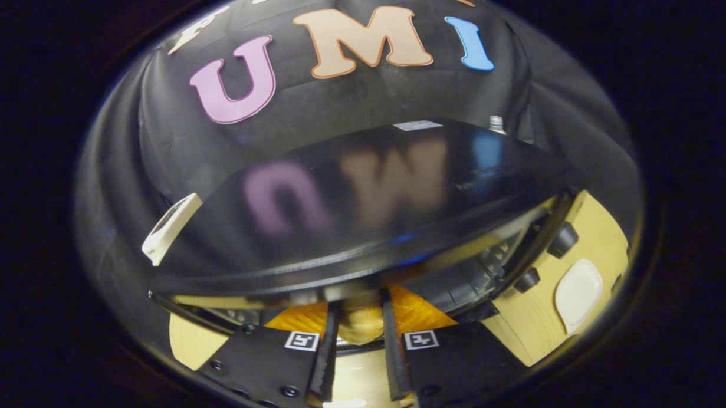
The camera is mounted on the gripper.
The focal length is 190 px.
> How far into the scene is pixel [316, 114], counting from the camera? (Unit: cm)
44.7 cm
> Can you tell how far the bottle cap @ [496, 123] is from the camera? (Unit: cm)
28.0 cm
> Depth to pixel [342, 128], please. (Unit: cm)
48.5 cm
> Which of these two is further from the camera: pixel [298, 225], pixel [332, 87]?
pixel [332, 87]
> Out of pixel [312, 74] and pixel [515, 270], which is closer in?
pixel [515, 270]
